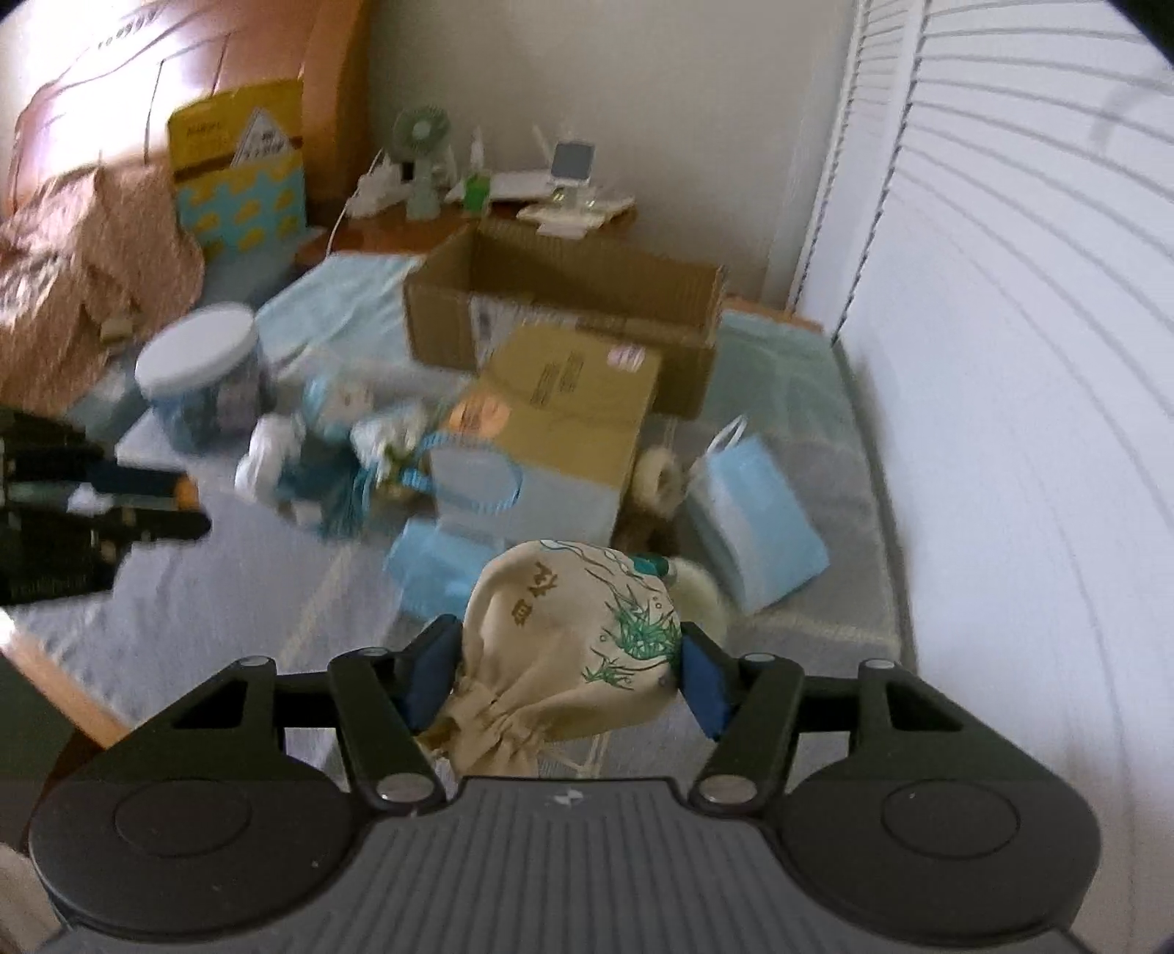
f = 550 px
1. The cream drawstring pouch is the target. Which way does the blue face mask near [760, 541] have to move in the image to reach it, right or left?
left
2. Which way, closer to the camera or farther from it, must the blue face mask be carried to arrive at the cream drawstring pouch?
closer
